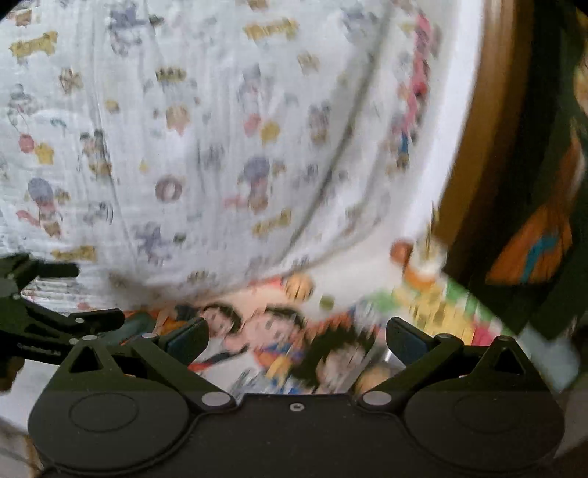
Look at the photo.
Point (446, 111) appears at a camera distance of five hundred seventeen millimetres.
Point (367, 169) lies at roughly four hundred eighty millimetres from the camera.
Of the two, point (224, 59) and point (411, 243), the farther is point (411, 243).
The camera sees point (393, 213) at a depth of six hundred fifty-five millimetres.
